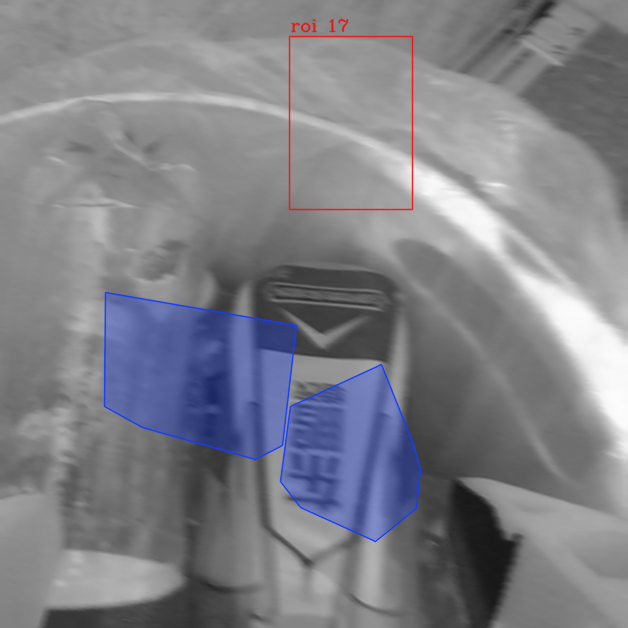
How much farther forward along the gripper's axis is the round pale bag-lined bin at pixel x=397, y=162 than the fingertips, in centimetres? Estimated 6.8 centimetres.
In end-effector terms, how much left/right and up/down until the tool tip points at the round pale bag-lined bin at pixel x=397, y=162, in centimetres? The offset is 3.7 centimetres to the right and 5.0 centimetres up.
